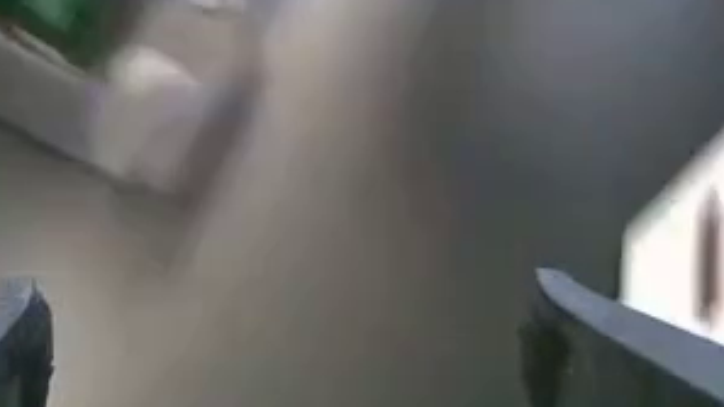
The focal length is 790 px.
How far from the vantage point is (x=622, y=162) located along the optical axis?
1.429ft

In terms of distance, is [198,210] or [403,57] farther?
[403,57]

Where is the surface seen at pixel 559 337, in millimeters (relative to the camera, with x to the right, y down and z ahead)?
(23, 16, 99)

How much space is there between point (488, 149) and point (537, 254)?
0.190ft

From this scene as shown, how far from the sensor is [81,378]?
0.276 metres

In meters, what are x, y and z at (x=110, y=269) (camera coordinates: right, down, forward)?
(-0.099, 0.026, 0.301)

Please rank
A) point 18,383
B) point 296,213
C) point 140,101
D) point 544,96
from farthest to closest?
point 544,96, point 296,213, point 140,101, point 18,383

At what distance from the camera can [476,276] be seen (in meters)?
0.365

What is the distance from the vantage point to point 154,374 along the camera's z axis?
0.287m

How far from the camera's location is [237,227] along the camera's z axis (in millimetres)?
332

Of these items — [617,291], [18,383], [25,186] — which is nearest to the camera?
[18,383]

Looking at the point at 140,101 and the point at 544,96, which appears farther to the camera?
the point at 544,96

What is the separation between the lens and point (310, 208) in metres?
0.351

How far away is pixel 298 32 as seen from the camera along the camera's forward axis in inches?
15.84

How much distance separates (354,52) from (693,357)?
33.9 cm

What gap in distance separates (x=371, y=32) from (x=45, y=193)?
196 millimetres

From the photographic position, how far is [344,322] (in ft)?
1.078

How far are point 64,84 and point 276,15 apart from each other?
0.123 m

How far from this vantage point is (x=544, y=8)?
48.0 centimetres

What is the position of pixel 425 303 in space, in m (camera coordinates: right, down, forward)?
(0.025, 0.042, 0.348)

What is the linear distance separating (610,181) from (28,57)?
0.955 feet

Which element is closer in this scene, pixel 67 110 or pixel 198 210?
pixel 67 110
